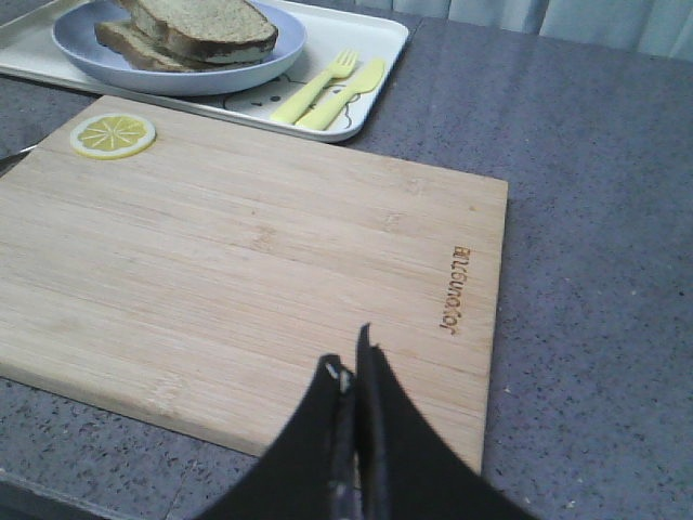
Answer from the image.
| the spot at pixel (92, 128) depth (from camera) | 15 inches. |
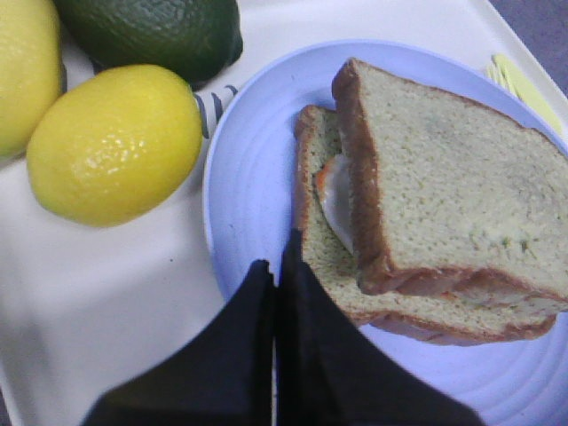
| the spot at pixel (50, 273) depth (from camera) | 7 inches. |
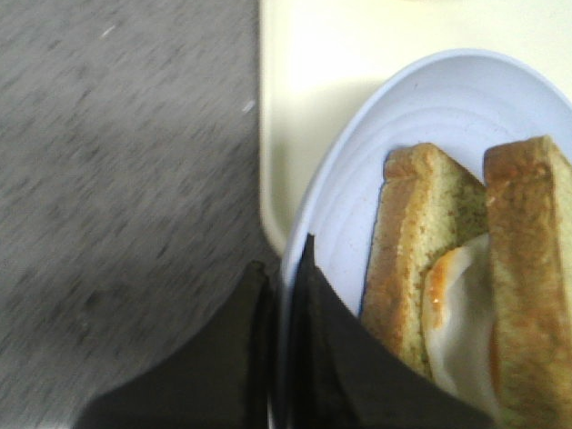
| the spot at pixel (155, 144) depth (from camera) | 8 inches. |
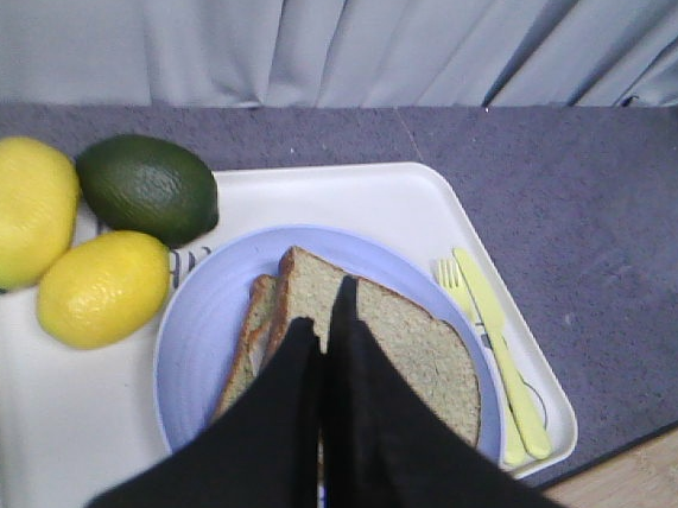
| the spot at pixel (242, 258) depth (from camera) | 16 inches. |
